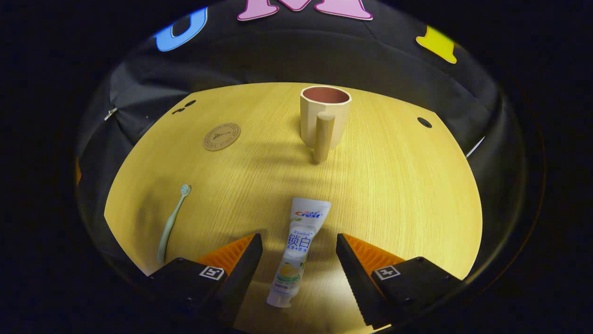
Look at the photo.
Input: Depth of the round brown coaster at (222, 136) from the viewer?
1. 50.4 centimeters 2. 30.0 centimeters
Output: 2.
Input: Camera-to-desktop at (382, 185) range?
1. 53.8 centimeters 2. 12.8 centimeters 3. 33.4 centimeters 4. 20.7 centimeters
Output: 4.
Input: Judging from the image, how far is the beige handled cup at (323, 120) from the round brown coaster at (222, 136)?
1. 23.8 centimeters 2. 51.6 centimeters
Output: 1.
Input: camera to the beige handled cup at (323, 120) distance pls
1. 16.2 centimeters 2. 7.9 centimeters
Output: 1.
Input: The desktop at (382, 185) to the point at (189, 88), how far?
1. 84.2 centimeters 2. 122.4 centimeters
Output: 1.
